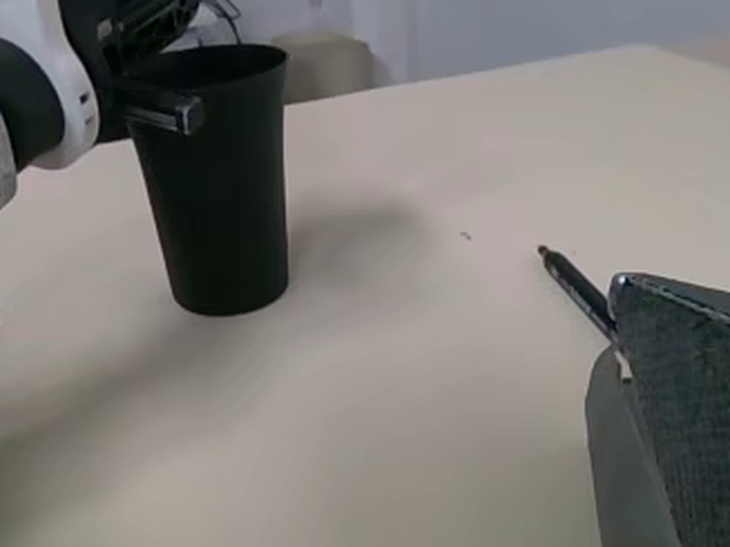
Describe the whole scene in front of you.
A tall black cup-like container stands on a pale tabletop, with a black and white robot arm reaching to it from the left. On the right, a dark pen-like object lies by the fingers of your own gripper. Behind the table there is a pale wall and a beige, box-like object.

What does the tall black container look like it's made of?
It looks like it's made of plastic.

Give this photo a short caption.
Robot grippers at a pale table

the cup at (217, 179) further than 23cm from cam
Yes.

